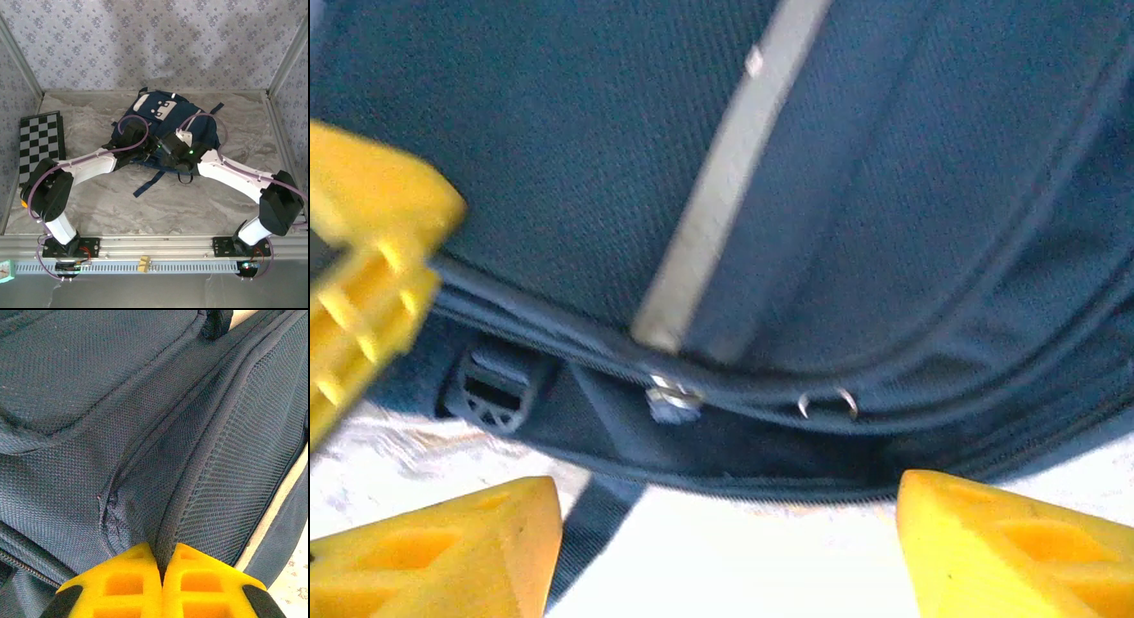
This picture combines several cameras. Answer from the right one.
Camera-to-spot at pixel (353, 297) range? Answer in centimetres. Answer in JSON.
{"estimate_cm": 9.0}
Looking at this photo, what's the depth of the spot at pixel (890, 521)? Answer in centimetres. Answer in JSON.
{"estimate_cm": 20.5}
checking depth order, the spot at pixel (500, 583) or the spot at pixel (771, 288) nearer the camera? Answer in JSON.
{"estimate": "spot at pixel (500, 583)"}
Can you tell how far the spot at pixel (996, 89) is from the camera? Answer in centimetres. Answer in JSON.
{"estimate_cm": 10.0}
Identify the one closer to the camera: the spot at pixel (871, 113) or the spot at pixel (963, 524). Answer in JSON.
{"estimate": "spot at pixel (963, 524)"}
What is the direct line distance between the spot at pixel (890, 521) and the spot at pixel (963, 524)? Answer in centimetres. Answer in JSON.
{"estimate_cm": 14.9}
